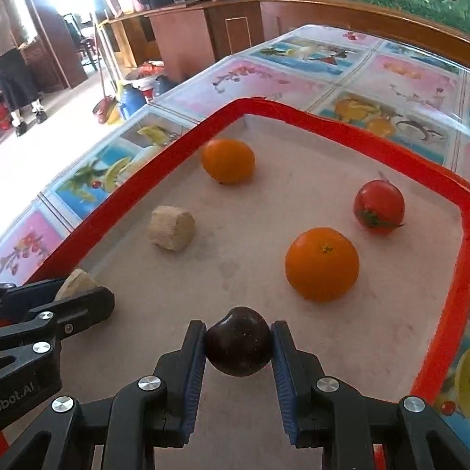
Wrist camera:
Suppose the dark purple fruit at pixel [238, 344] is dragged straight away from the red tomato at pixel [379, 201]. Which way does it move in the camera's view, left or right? left
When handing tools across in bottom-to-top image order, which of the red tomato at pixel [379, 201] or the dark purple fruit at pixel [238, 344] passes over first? the dark purple fruit
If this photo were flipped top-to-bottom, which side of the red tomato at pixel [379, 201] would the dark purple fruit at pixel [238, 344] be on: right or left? left
